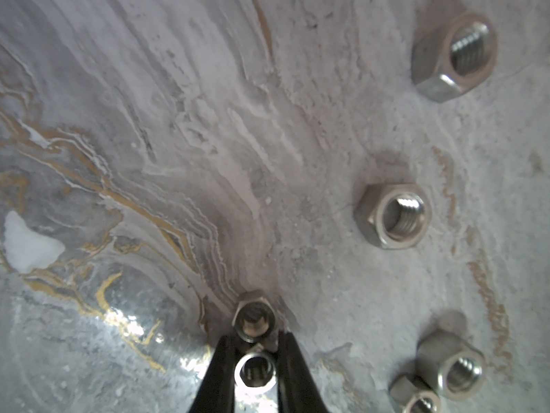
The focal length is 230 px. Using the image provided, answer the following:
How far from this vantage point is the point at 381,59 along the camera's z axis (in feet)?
0.311

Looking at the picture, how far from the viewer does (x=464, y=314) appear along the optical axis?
4.67 inches

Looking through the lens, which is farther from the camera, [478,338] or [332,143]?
[478,338]

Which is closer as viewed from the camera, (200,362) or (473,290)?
(200,362)

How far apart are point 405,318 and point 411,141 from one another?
0.245 ft

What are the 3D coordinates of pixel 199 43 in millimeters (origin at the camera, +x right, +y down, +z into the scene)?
(-27, -54, 81)

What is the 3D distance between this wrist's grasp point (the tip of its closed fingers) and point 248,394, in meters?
0.027

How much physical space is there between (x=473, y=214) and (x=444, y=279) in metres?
0.030

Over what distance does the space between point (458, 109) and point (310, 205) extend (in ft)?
0.239

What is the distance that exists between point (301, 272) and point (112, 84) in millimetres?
97

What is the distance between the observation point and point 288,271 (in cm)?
9.7

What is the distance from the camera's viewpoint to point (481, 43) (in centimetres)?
9.2

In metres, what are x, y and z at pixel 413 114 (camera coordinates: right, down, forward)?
(0.056, -0.035, 0.100)

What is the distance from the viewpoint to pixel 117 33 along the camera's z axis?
2.95 inches

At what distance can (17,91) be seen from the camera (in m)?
0.070

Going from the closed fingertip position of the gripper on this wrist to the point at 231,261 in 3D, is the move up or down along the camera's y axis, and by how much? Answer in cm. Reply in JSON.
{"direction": "up", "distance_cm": 3.1}

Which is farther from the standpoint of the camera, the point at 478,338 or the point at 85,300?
the point at 478,338

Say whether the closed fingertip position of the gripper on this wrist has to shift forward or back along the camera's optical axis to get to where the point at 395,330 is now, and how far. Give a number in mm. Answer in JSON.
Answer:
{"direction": "forward", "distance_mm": 18}

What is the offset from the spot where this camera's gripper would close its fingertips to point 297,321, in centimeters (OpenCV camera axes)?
(1.8, -0.6, 0.7)

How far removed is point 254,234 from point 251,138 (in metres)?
0.035

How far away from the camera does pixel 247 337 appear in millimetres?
91

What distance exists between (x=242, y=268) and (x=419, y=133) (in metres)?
0.090

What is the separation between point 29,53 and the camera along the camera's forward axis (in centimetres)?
7.0

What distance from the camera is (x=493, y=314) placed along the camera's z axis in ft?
0.400

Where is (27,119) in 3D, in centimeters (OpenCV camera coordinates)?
(-8.4, -2.8, 7.2)
